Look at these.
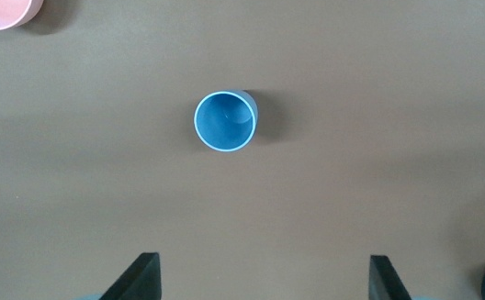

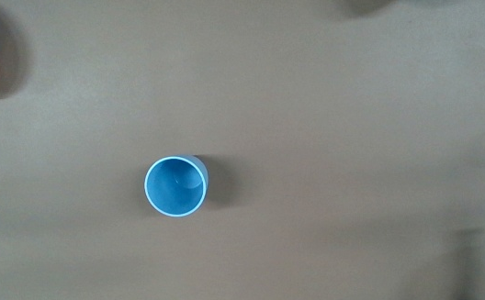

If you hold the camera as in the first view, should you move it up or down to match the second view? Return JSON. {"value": "up"}
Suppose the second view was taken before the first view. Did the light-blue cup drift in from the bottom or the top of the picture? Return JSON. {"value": "the bottom"}
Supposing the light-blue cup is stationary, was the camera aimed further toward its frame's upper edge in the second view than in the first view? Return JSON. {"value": "yes"}
